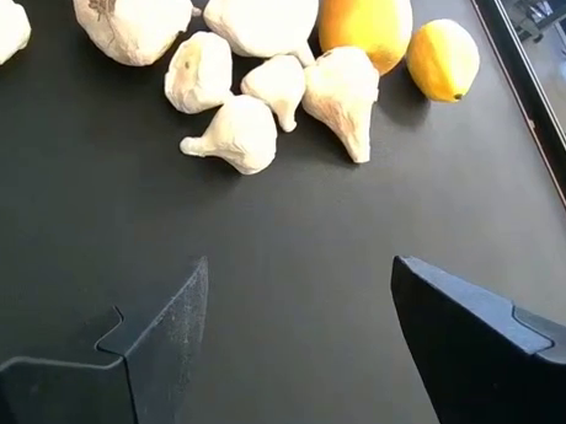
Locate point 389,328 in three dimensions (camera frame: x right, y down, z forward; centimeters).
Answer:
(5.8, 6.4, 21.9)

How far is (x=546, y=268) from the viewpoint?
353mm

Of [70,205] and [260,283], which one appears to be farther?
[260,283]

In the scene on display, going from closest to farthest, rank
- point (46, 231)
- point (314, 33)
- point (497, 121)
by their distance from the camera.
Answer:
point (46, 231)
point (314, 33)
point (497, 121)

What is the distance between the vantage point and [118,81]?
17.6 centimetres

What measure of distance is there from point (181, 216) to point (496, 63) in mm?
450

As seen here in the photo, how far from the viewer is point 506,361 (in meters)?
0.065

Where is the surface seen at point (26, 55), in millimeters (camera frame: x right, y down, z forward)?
(-102, -62, 156)

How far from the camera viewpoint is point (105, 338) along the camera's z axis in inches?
2.47

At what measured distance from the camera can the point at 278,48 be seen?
20.5 cm

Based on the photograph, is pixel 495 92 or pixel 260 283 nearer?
pixel 260 283

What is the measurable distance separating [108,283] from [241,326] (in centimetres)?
5.7

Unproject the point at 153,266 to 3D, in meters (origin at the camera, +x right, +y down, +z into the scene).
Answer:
(-0.051, 0.021, 0.157)

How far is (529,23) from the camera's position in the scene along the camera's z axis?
3.669 metres

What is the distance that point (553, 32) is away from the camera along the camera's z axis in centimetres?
403.4

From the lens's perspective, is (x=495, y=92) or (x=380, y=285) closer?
(x=380, y=285)

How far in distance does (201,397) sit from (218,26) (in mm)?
167

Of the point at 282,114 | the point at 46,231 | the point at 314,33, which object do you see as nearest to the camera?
the point at 46,231

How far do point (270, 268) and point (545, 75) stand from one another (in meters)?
4.126

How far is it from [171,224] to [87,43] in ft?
0.291

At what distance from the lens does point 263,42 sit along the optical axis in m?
0.197

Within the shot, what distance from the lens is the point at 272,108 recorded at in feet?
0.676

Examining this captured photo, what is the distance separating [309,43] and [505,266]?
0.731ft
